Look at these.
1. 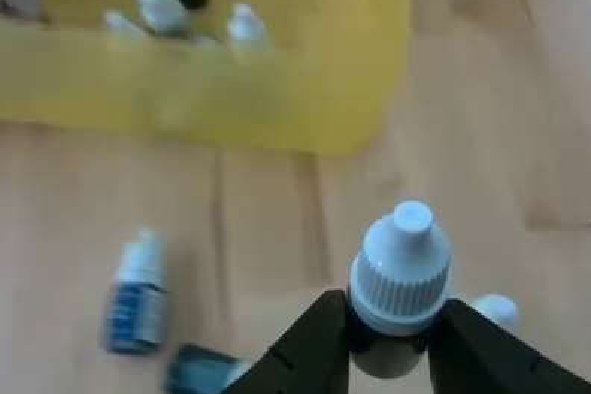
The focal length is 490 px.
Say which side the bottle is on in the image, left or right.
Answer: left
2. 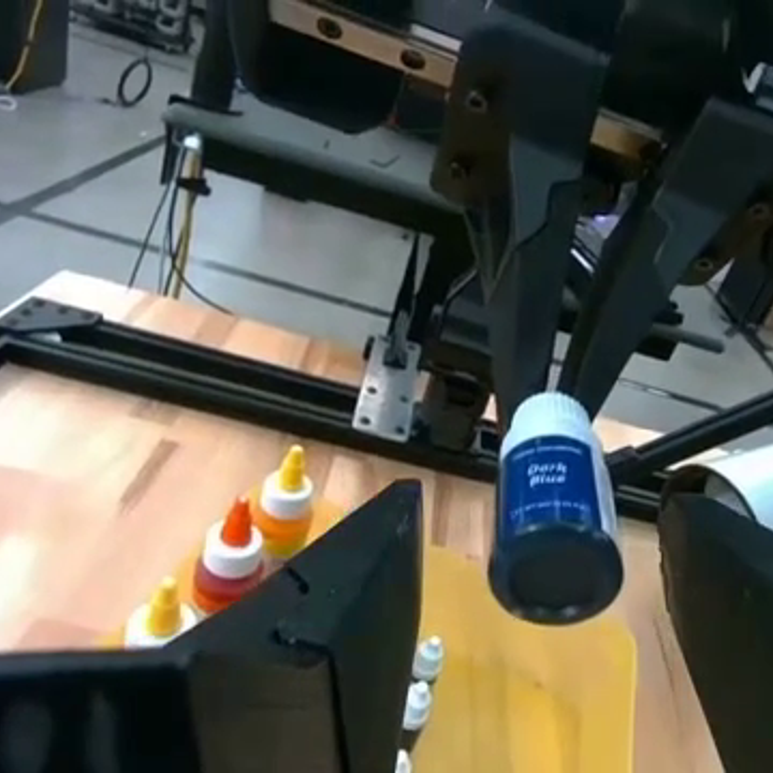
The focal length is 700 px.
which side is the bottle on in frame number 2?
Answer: right
